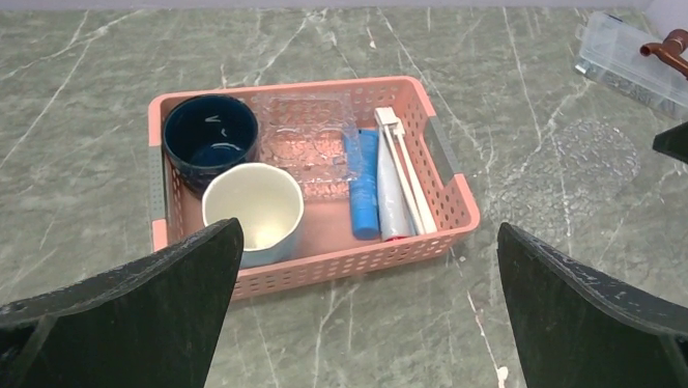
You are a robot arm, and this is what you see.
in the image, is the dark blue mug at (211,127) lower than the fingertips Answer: no
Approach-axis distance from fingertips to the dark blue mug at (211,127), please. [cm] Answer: 25.8
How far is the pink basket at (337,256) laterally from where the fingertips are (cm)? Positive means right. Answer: -3.8
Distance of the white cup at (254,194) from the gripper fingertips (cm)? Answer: 26.9
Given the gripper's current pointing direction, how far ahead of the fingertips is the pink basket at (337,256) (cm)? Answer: 11.6
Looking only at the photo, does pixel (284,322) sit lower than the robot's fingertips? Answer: yes
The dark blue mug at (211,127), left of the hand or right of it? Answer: left
